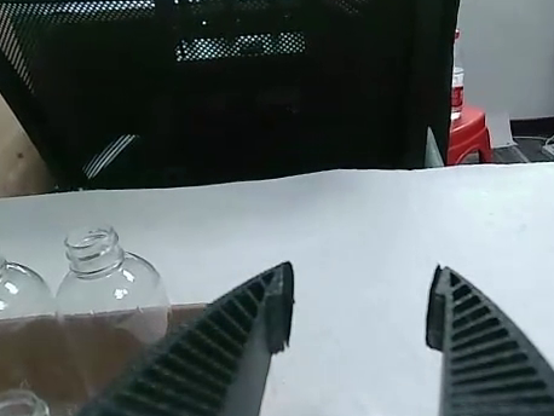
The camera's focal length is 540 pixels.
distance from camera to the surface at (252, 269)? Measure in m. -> 0.384 m
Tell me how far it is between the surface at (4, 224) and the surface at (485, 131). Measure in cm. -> 137.4 cm
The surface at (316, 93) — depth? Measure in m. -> 0.592 m
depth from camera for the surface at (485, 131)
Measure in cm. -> 153.5 cm
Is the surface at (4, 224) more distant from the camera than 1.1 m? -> no
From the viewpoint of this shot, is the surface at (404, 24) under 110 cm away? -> yes
